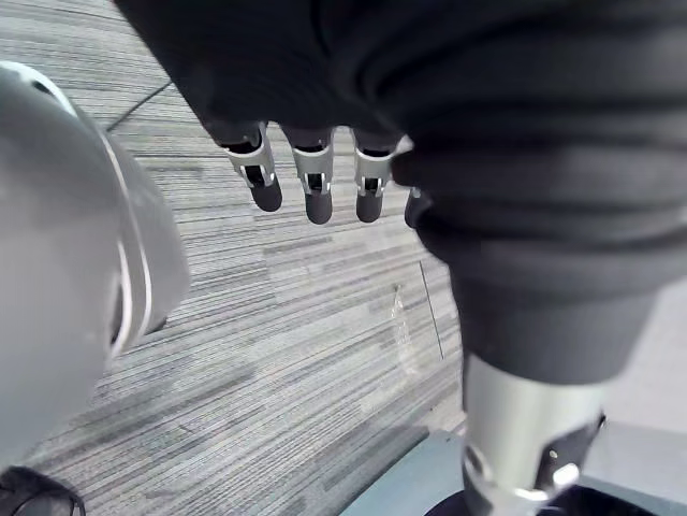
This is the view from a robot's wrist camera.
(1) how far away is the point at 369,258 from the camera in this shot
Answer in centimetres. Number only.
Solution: 80.7
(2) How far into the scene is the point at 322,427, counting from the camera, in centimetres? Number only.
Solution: 68.0
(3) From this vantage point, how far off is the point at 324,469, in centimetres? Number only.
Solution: 67.4
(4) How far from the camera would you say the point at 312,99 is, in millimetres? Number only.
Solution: 78
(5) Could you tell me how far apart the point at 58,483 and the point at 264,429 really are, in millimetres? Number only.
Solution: 292
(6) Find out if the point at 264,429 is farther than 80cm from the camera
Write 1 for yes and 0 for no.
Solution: 0
